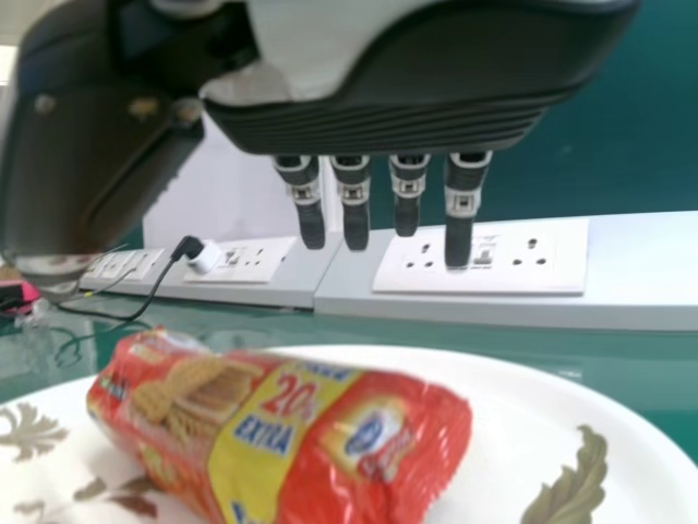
Pick the nearer of the spot at [187, 286] and the spot at [489, 202]. Answer: The spot at [489, 202].
Depth reading at the spot at [682, 212]? Answer: 32.5 cm.
Distance from camera to the spot at [585, 500]: does it exceed 6 cm? Answer: Yes.
How much distance lies between the spot at [585, 500] and the spot at [650, 305], point to point? Answer: 23.4 cm.
Tell me the distance between the camera and the spot at [650, 305]. Answer: 27.6 cm.
